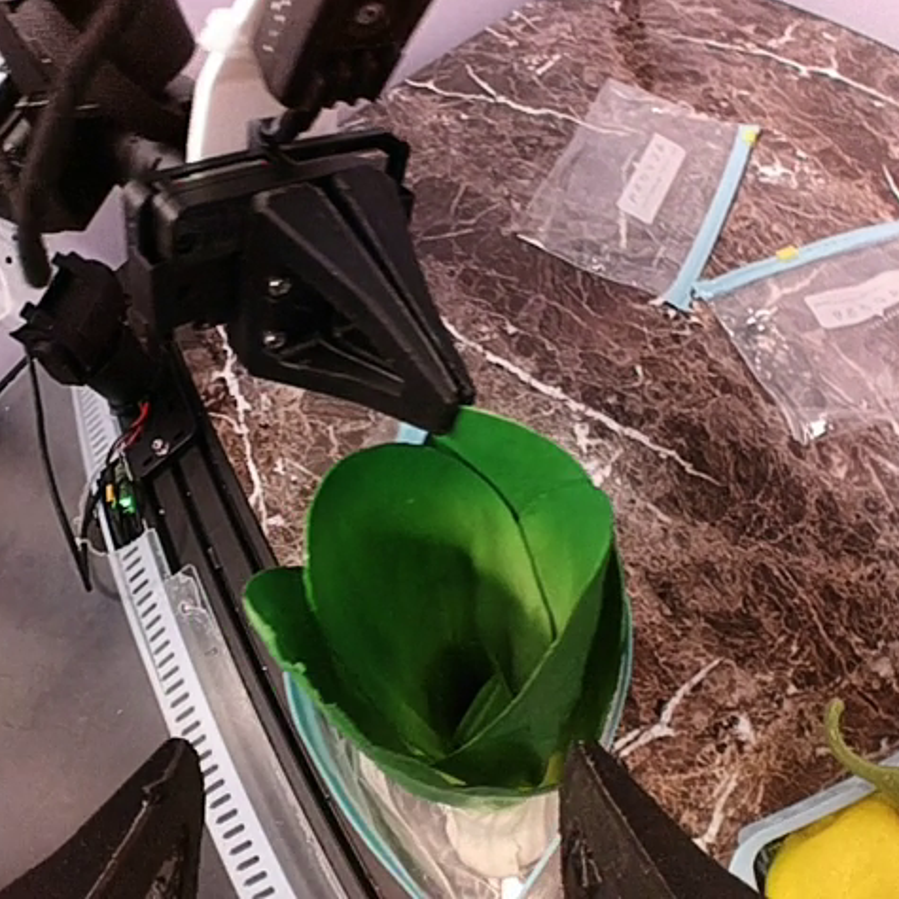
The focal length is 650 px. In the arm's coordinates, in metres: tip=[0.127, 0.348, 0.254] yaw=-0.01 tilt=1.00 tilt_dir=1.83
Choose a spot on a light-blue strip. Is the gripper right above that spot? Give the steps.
Light-blue strip: pixel (720, 209)
Where the gripper would land: (572, 762)
Gap right in the picture ≈ 0.159 m
Gap up in the picture ≈ 0.339 m
Picture right, in the arm's axes = (cos(yaw), sin(yaw)) = (cos(-0.01), sin(-0.01)) = (1.000, -0.010)
Picture up, in the arm's axes = (-sin(yaw), cos(yaw)) = (0.010, 1.000)
Move = gap right · picture right + gap up · picture up = 0.159 · (1.000, -0.010) + 0.339 · (0.010, 1.000) = (0.162, 0.337) m
Target = tip + move = (0.127, 0.348) + (0.162, 0.337) = (0.289, 0.685) m
Distance to move = √(0.162² + 0.337²) = 0.374 m
Lined up (within 0.02 m)? 0.374 ≥ 0.02, so no
